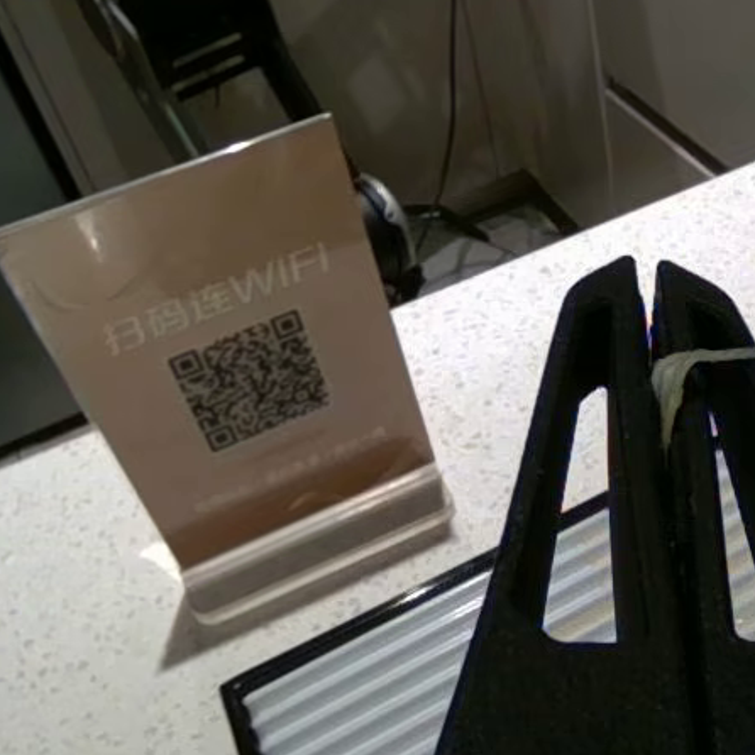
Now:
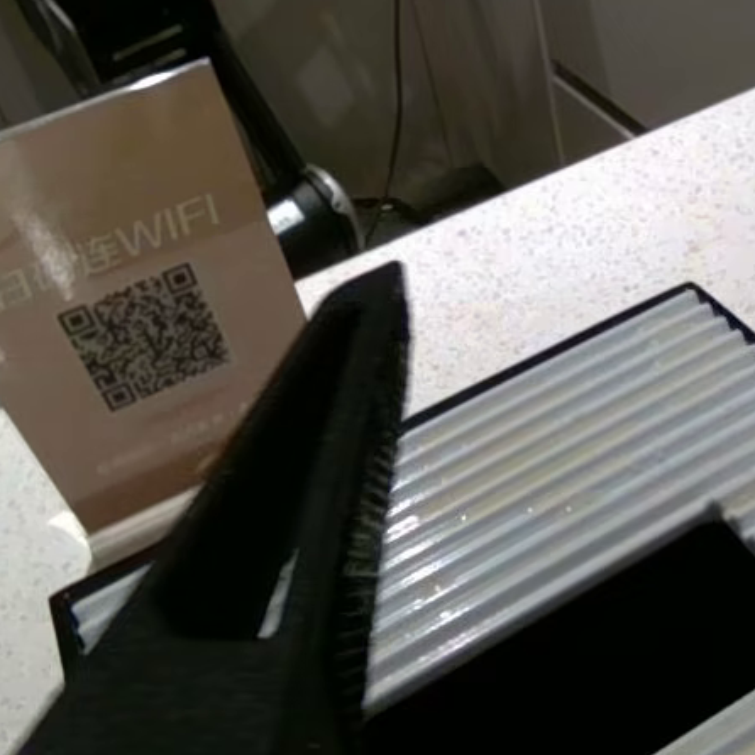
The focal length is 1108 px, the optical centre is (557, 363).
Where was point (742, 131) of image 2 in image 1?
out of view
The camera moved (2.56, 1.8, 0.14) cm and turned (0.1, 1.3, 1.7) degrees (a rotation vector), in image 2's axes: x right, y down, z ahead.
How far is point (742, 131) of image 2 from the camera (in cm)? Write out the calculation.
Match in image 1: out of view, so can't triangulate
Depth ≈ 54.4 cm
